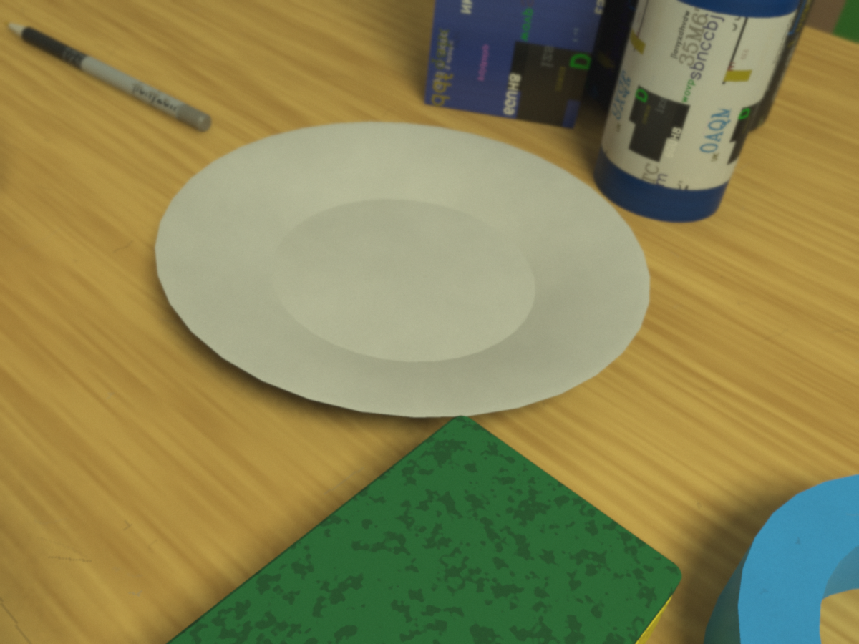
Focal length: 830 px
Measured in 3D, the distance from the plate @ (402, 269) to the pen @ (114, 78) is 16.8 centimeters.
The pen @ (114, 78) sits 34.7 centimeters from the camera.
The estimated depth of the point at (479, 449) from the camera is 18.8 centimeters.
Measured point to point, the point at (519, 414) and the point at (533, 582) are 7.3 centimeters apart.
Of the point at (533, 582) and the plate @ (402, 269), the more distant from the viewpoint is the plate @ (402, 269).
